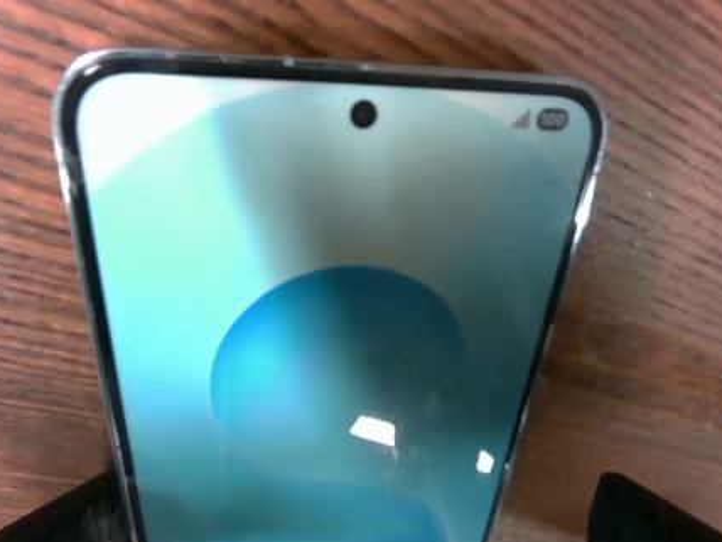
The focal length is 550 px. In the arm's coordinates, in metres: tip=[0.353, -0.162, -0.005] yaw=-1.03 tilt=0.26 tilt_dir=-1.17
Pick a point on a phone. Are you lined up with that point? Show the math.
Phone: pixel (328, 208)
Where the gripper would land: (362, 495)
Offset right in the picture: about -0.004 m
Offset up in the picture: about 0.053 m
Picture right, in the arm's axes = (cos(yaw), sin(yaw)) = (cos(-1.03), sin(-1.03)) = (0.515, -0.857)
Picture up, in the arm's axes = (-sin(yaw), cos(yaw)) = (0.857, 0.515)
Move = offset right * picture right + offset up * picture up = -0.004 * (0.515, -0.857) + 0.053 * (0.857, 0.515) = (0.043, 0.031) m
Goal = tip + move = (0.353, -0.162) + (0.043, 0.031) = (0.396, -0.131) m
Distance to move = sqrt(0.043^2 + 0.031^2) = 0.053 m
Lined up (within 0.02 m)? 0.053 >= 0.02, so no
